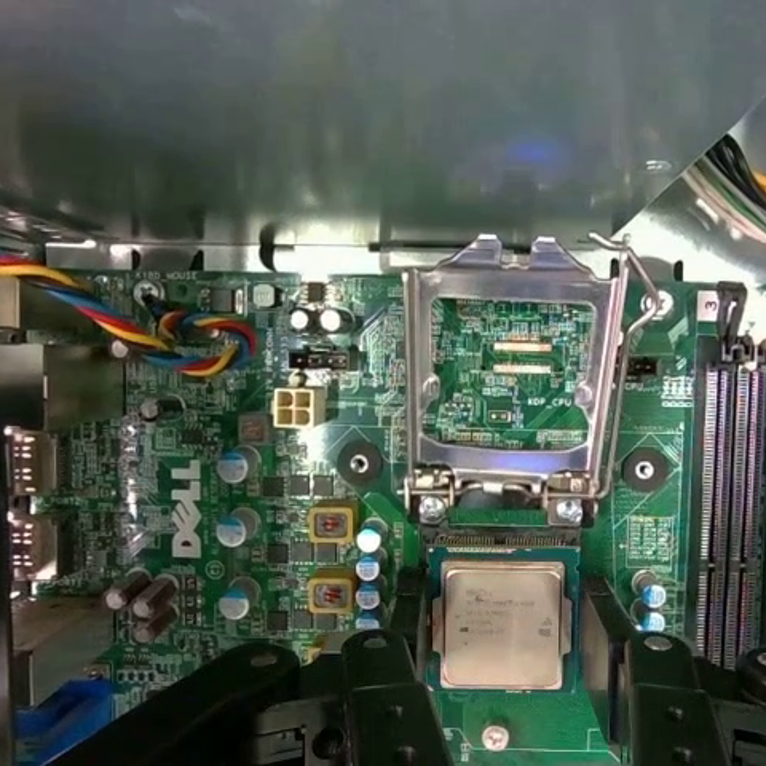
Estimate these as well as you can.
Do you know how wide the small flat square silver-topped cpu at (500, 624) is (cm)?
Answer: 3.2 cm.
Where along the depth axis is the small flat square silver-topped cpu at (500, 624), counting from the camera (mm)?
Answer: 155 mm.
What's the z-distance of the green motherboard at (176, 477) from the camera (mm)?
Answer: 167 mm.
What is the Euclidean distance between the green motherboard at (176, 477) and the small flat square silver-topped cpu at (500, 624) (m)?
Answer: 0.093 m.
